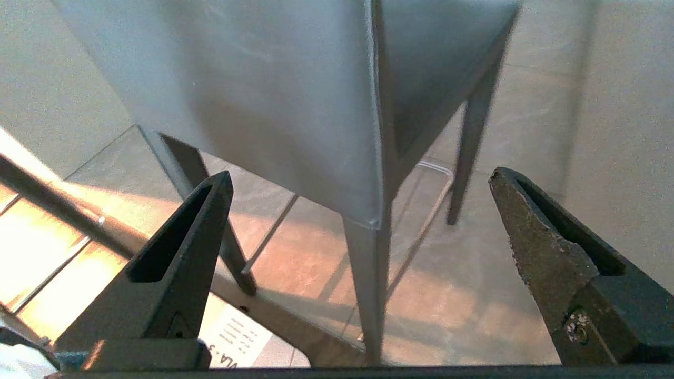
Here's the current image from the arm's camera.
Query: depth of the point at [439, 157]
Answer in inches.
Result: 41.7
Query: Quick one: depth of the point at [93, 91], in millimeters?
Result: 1160
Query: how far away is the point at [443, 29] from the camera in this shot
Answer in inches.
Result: 17.2
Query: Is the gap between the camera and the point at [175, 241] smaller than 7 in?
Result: Yes
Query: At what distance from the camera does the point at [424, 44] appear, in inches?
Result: 16.4
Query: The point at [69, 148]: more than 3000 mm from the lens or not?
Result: No
